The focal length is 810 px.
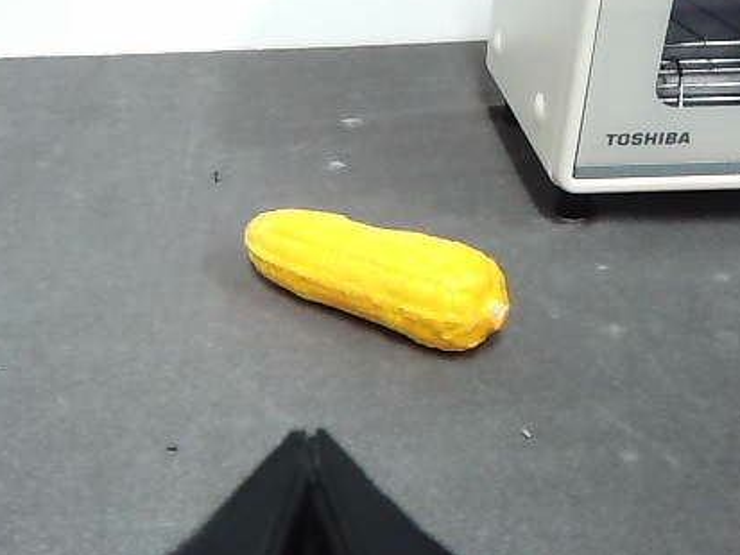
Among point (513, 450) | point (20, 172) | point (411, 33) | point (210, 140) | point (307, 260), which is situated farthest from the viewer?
point (411, 33)

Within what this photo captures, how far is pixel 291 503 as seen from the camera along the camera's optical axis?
0.102 metres

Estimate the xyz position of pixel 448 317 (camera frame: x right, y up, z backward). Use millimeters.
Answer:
(32, -16, -331)

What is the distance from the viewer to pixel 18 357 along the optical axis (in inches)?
13.62

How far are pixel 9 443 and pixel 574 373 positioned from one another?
0.741 ft

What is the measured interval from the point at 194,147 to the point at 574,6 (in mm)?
266

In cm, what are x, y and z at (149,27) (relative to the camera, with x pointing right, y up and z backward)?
(-19.8, 22.5, -72.3)

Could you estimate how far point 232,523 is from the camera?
0.096 metres

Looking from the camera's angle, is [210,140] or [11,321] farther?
[210,140]

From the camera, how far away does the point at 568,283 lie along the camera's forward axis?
40.1cm

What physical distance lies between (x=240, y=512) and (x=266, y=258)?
0.283 meters

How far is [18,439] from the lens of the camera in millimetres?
302

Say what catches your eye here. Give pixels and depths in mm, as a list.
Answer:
- yellow vegetable (377,276): 344 mm

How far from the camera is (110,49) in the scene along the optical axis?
2.394ft

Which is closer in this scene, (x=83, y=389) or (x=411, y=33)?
(x=83, y=389)

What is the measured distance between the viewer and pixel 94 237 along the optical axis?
437 millimetres

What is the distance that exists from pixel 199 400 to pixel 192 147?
0.880 ft

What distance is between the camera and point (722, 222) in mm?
453
